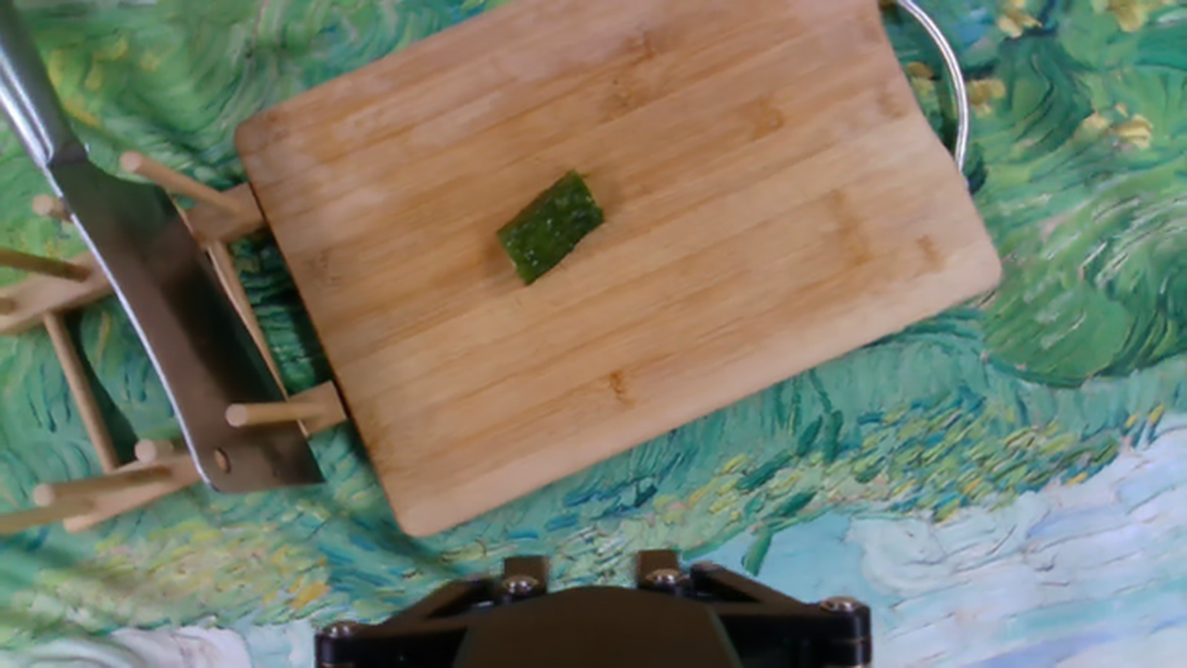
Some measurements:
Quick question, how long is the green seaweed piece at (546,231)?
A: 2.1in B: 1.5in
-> A
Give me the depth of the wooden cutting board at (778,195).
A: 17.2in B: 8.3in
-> A
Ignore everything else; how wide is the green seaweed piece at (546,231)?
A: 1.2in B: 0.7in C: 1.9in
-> A
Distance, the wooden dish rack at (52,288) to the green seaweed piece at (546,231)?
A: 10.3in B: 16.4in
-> A
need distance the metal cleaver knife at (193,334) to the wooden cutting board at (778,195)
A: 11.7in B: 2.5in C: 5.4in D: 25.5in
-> A
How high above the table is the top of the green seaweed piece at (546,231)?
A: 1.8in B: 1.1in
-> B
